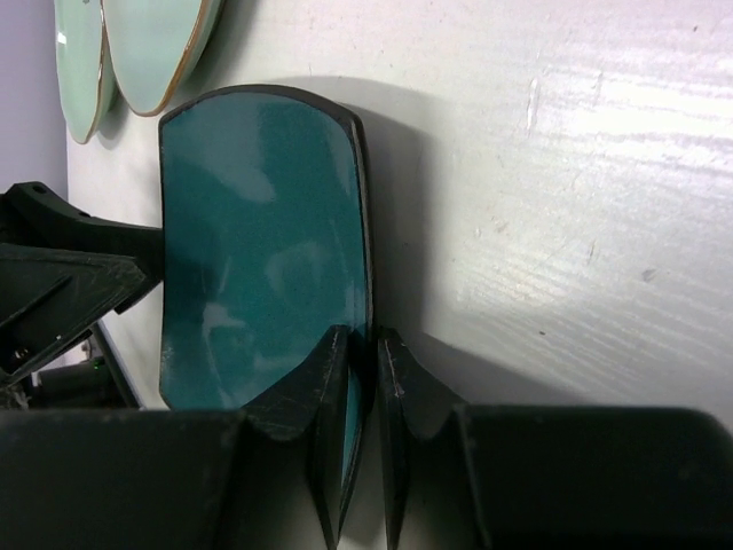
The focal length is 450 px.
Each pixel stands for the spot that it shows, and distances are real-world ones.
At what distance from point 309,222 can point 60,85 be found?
45.6 centimetres

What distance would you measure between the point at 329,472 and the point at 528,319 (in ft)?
0.209

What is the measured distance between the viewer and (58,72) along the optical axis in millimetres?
460

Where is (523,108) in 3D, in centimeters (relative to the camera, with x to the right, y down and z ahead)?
(4.1, -4.1, 11.3)

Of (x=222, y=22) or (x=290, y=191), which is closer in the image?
(x=290, y=191)

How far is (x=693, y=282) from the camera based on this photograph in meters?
0.089

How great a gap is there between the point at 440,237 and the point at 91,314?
0.177 metres

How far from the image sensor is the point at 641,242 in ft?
0.312

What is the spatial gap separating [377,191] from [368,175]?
0.039 ft

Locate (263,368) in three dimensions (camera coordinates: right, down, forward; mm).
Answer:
(-43, 41, 196)

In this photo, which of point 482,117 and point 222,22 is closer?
point 482,117

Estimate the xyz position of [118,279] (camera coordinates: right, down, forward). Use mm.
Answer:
(-119, 3, 218)

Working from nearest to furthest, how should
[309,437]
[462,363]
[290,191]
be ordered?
[309,437] < [462,363] < [290,191]

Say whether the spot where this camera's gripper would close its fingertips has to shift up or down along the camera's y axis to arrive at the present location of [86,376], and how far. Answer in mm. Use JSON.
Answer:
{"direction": "down", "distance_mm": 83}

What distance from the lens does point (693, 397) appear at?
90 millimetres

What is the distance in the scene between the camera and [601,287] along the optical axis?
102mm

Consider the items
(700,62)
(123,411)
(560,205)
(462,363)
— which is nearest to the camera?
(123,411)

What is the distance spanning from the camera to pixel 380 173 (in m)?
0.153

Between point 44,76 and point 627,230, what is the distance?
70.7cm

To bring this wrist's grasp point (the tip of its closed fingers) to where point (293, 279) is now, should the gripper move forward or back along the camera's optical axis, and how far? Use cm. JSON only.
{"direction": "forward", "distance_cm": 2.7}

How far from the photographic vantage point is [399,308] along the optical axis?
151 millimetres

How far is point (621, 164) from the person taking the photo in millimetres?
97

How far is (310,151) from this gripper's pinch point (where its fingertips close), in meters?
0.066

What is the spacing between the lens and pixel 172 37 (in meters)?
0.265

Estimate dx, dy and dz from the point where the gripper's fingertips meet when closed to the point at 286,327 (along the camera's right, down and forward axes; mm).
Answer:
(-31, 1, 33)

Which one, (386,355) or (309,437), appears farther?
(386,355)
